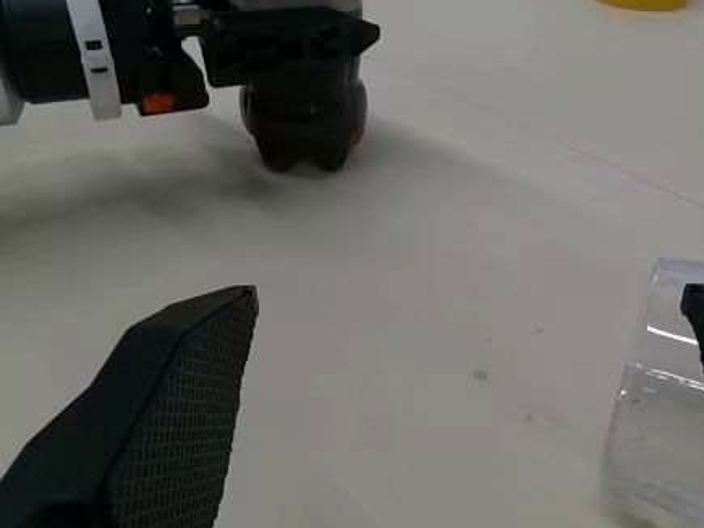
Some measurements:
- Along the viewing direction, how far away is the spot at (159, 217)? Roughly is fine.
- 27 centimeters
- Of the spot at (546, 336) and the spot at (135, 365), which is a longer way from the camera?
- the spot at (546, 336)
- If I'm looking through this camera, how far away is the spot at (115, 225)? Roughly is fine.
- 27 centimeters
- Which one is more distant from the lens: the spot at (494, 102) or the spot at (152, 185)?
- the spot at (494, 102)
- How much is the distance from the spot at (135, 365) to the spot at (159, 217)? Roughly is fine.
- 21 centimeters
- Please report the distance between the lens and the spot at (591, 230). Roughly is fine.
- 26 centimeters
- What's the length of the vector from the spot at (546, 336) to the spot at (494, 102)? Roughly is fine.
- 20 centimeters
